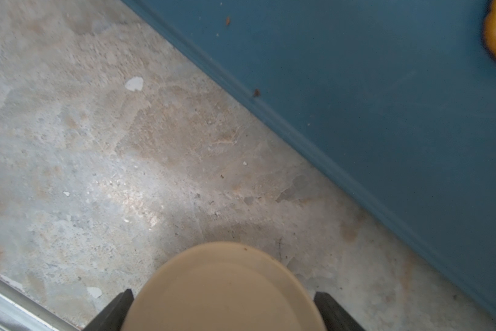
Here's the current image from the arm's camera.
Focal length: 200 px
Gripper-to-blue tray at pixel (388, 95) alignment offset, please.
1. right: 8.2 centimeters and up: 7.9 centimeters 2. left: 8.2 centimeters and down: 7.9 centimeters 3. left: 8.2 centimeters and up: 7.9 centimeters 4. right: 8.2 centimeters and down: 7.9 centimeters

1. right: 8.2 centimeters and up: 7.9 centimeters

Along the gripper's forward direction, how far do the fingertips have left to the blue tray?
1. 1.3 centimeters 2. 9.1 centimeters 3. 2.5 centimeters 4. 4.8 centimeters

4. 4.8 centimeters

